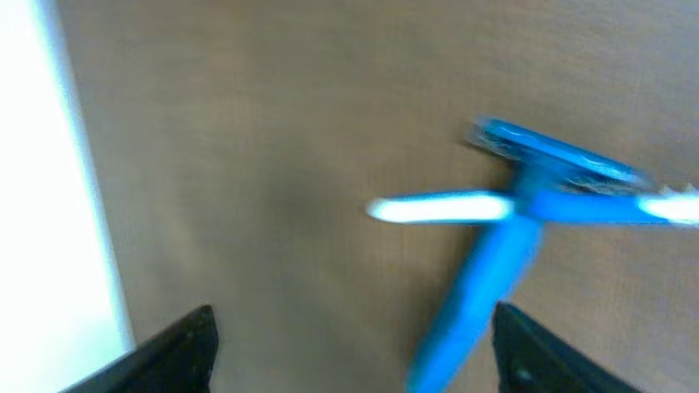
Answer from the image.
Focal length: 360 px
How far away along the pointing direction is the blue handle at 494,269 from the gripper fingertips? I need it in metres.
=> 0.028
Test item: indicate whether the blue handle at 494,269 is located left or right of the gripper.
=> right
